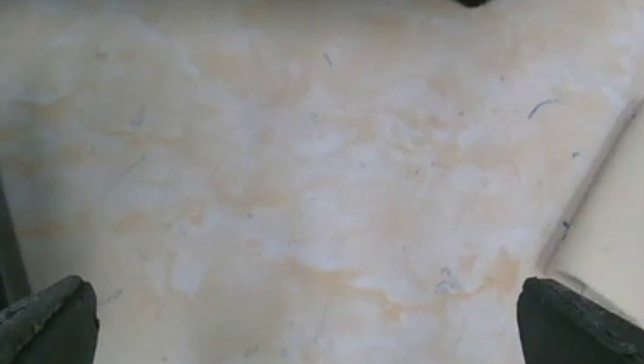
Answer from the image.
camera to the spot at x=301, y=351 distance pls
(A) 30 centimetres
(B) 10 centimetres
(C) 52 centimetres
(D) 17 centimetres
A
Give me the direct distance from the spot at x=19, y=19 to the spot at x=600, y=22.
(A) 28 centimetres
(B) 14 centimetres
A
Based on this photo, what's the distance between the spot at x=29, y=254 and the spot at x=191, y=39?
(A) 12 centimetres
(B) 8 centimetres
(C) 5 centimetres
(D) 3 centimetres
A
